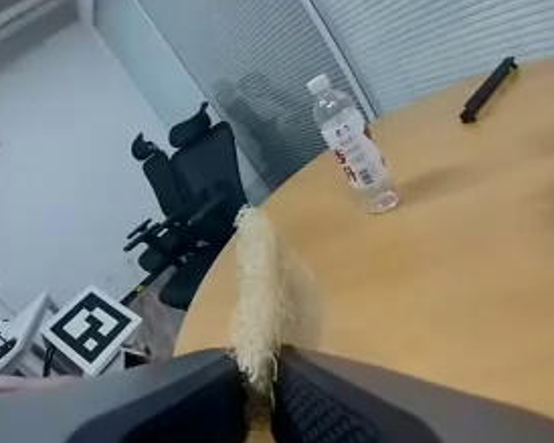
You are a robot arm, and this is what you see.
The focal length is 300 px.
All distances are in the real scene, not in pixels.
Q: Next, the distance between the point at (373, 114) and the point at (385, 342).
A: 0.927 meters.
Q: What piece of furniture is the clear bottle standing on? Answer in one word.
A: Table
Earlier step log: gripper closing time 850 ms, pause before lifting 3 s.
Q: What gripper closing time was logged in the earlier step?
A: 850 ms
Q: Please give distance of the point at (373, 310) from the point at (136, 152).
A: 2.144 meters.
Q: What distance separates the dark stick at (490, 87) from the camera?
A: 0.513 meters.
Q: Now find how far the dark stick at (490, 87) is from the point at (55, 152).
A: 3.040 meters.
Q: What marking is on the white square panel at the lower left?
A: It has a blocky black-and-white square code printed on it.
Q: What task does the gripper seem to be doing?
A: It seems to be holding and moving a pale, fibrous piece.
